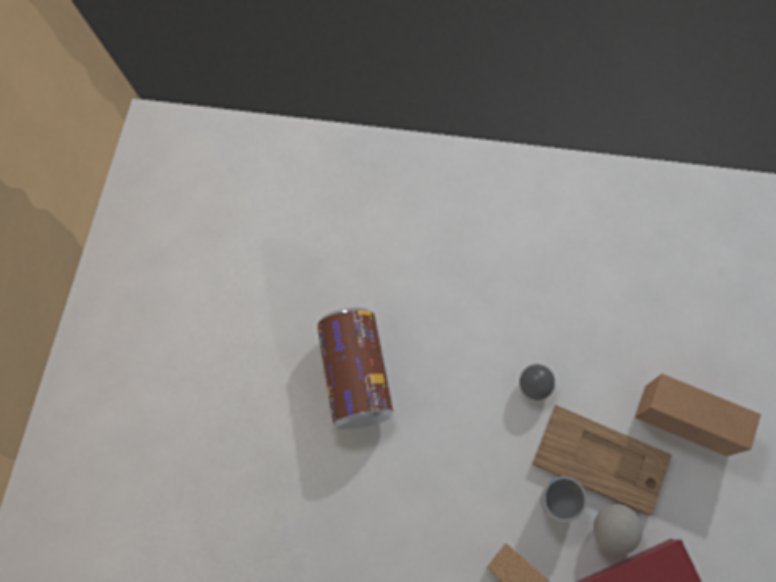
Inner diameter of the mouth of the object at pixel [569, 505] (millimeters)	40
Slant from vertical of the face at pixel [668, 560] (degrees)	90
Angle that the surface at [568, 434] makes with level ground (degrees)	0
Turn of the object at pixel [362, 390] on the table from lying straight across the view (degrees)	79
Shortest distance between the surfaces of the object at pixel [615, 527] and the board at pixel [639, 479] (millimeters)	6
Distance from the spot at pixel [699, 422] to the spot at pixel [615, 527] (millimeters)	138
